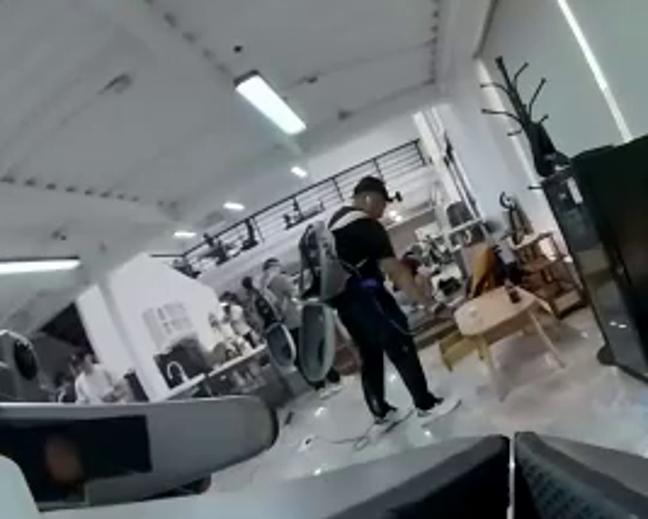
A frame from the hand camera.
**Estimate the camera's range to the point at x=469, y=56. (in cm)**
332.6 cm

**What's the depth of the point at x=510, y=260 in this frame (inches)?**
133.4 in

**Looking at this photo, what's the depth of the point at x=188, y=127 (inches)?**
147.2 in

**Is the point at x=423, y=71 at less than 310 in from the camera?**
yes

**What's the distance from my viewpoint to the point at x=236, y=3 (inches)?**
95.9 in

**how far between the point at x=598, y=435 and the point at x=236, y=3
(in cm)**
333.0 cm

